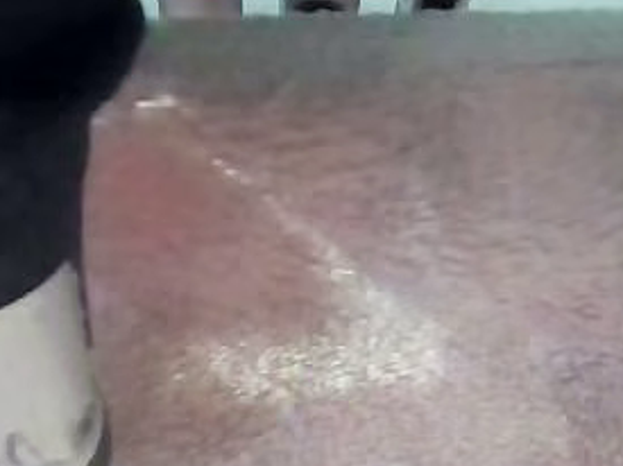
Q1. Check whether the distance from the camera to the surface at (191, 306) is below 0.3 meters.
a: Yes
b: No
A1. a: Yes

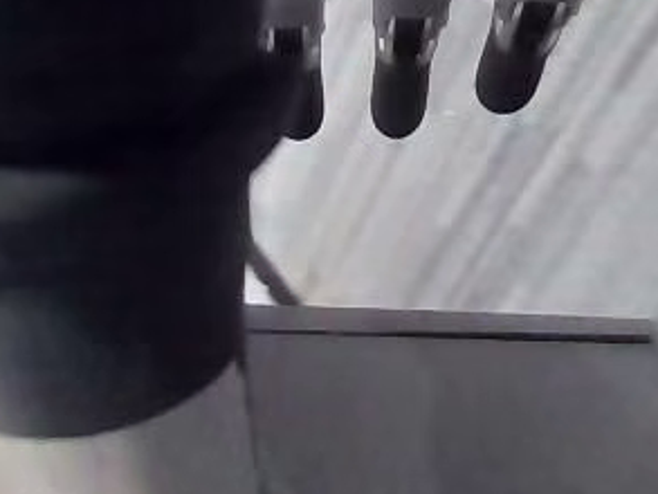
Q2. Check whether the distance from the camera to the surface at (501, 75) is below 0.1 meters.
a: No
b: Yes
A2. a: No

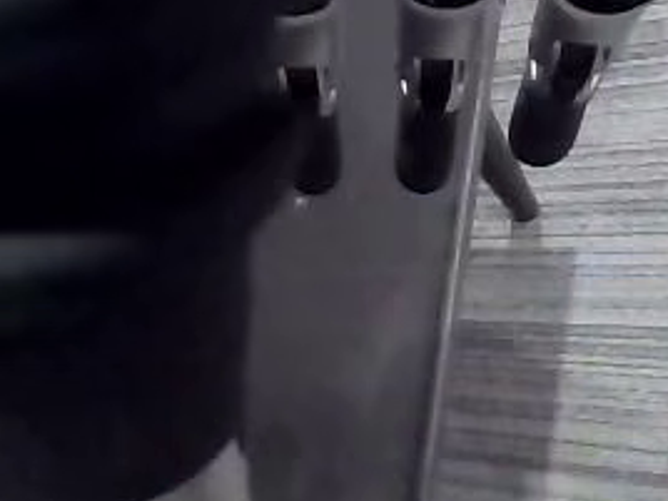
Q3. Check whether the distance from the camera to the surface at (449, 454) is below 1.4 meters.
a: Yes
b: No
A3. a: Yes

